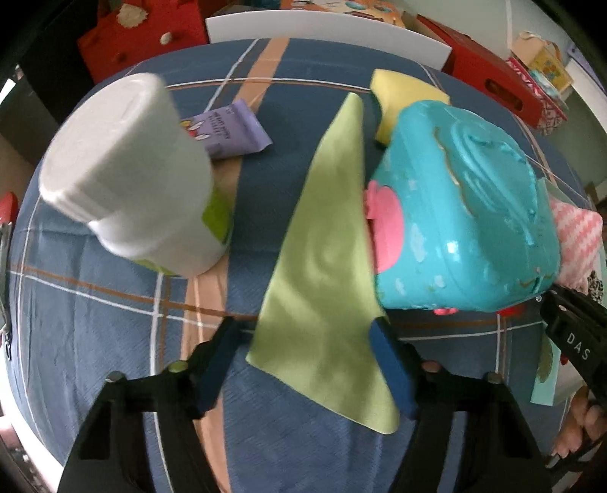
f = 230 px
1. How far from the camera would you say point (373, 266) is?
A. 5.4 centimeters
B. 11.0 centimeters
B. 11.0 centimeters
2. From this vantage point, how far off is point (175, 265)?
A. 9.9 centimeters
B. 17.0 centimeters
A. 9.9 centimeters
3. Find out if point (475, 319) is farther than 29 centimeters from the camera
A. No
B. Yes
A. No
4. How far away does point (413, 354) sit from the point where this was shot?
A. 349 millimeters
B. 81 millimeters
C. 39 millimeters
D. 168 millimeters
B. 81 millimeters
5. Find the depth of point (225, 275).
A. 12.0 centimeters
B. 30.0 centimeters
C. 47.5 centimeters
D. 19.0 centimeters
A. 12.0 centimeters
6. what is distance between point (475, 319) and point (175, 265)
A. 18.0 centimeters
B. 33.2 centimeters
A. 18.0 centimeters
